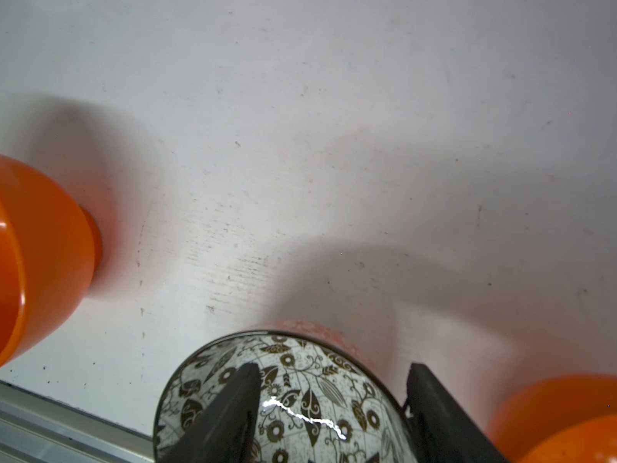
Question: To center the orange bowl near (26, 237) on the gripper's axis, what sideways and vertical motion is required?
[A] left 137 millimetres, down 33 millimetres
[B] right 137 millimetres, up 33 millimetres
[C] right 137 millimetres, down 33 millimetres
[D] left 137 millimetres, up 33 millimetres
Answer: [D] left 137 millimetres, up 33 millimetres

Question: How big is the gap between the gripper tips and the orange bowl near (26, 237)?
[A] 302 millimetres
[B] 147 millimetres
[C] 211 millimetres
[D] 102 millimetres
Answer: [B] 147 millimetres

